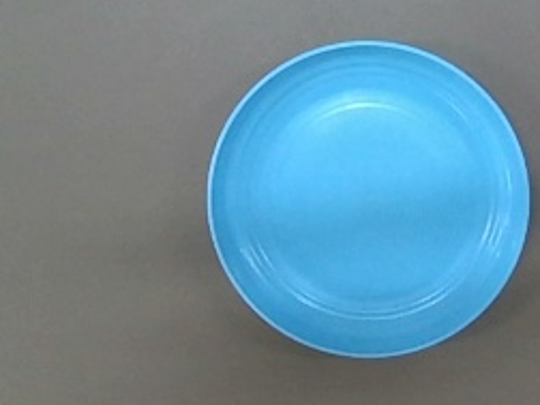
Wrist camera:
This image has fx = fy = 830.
What's the minimum gripper opening that fits around the blue plate at [369, 176] in cm?
=> 19.6 cm
